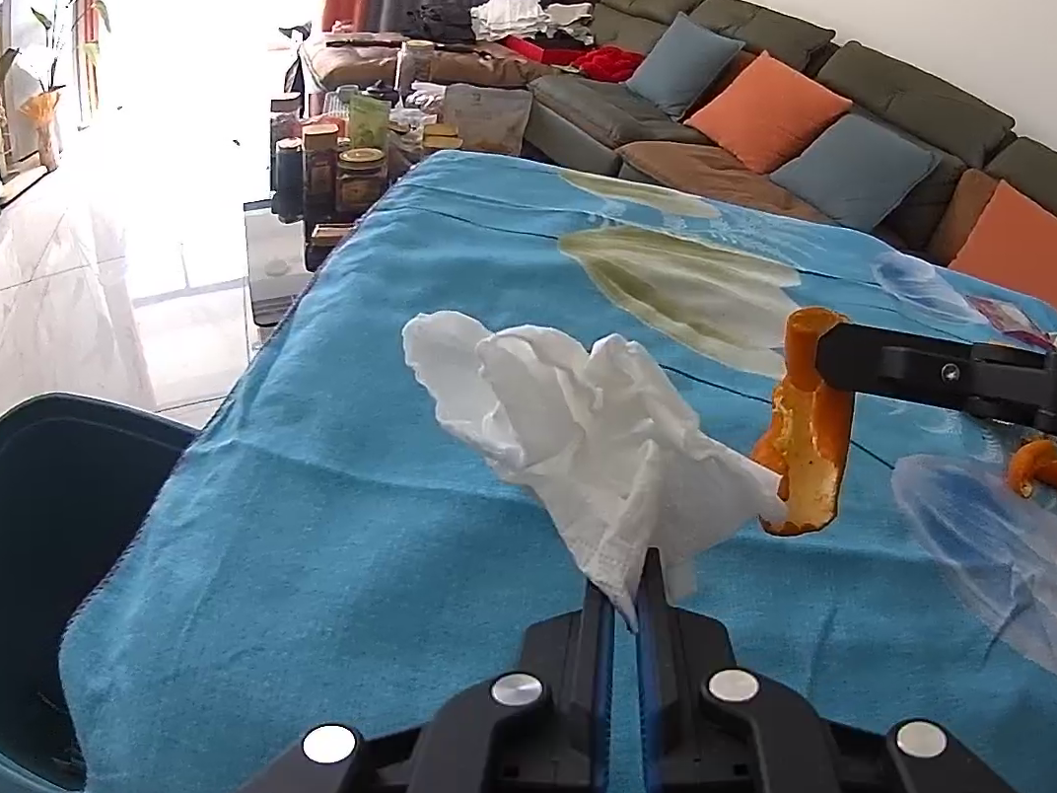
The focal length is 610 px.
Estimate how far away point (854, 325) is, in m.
0.16
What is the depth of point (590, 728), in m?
0.07
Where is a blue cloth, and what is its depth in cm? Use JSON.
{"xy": [326, 561], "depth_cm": 15.4}
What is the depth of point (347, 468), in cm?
18.1
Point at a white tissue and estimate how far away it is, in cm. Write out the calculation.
Location: (595, 428)
Opposite edges: (526, 487), (655, 363)
Apparent span = √((655 - 526)² + (487 - 363)²) = 179 px
True span ≈ 4.1 cm
Distance = focal length · true span / apparent span = 610 · 4.1 / 179 = 14.0 cm
